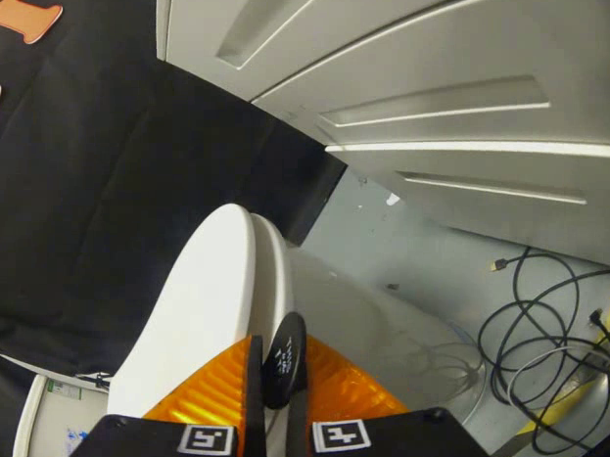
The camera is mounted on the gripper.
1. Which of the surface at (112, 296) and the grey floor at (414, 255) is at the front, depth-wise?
The grey floor at (414, 255).
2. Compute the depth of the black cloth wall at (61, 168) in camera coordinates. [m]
About 0.703 m.
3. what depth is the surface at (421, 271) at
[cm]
About 61.8 cm.
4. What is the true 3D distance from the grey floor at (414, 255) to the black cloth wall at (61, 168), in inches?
About 37.6 in.
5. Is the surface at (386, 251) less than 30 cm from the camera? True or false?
False.
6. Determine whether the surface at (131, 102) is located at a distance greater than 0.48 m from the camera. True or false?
True.
